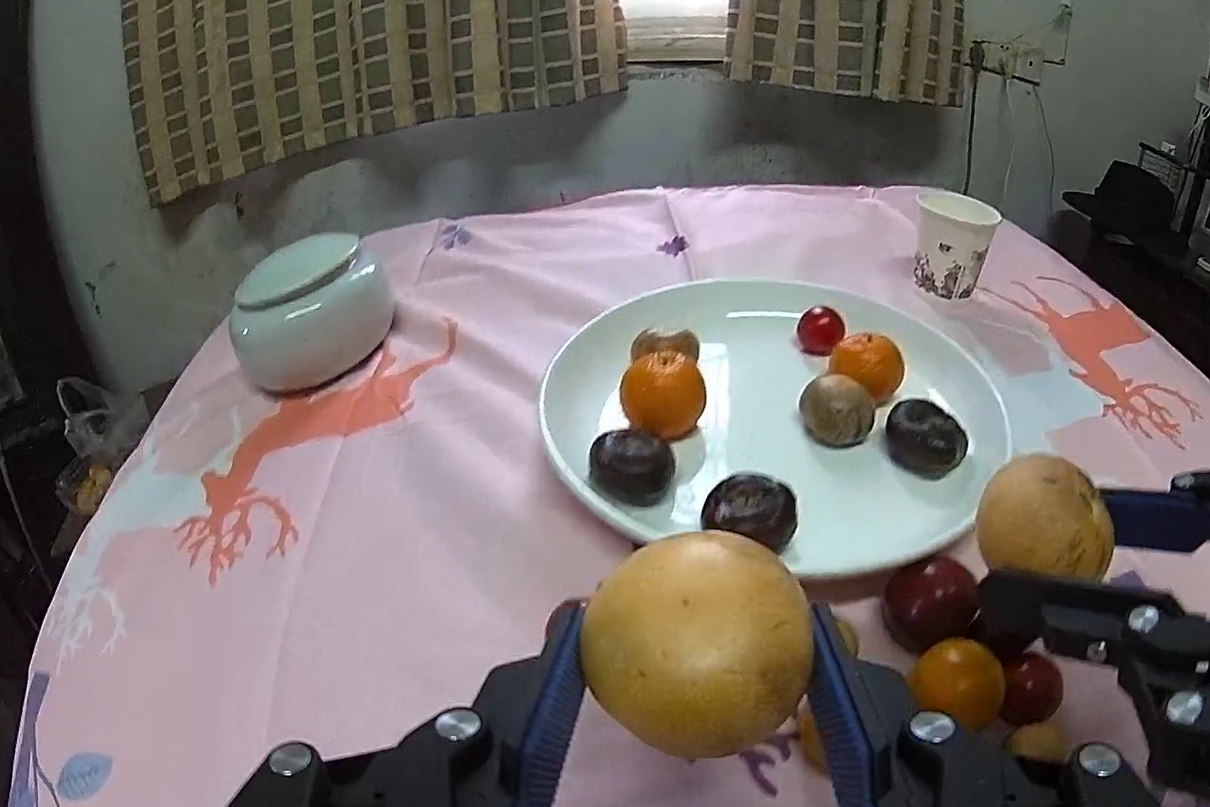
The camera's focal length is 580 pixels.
- To bring the paper cup into the middle of the view after focusing on the yellow fruit seen at <695, 636>, should I tell the operator to pan right or left?
A) left
B) right
- B
- To protect a centred gripper from the paper cup, on which side should a bumper pad go, right or left?
A) left
B) right
- B
- Suppose the lens faces south horizontally: is the white plate seen at <869, 516> more to the west or east of the image centre?
A) west
B) east
- A
- Suppose the wrist-camera picture is spun 180 degrees. Of the yellow fruit seen at <695, 636> or the paper cup, which ends up closer to the image's top?
A) the paper cup
B) the yellow fruit
- B
- If the robot was trying to centre the cherry tomato seen at <822, 328>, did its aim overshoot to the right?
A) yes
B) no
- B
- If the camera's view of one object were obstructed by the other after lining them up, which would be getting obstructed, the paper cup or the yellow fruit seen at <695, 636>?
A) the yellow fruit
B) the paper cup
- B
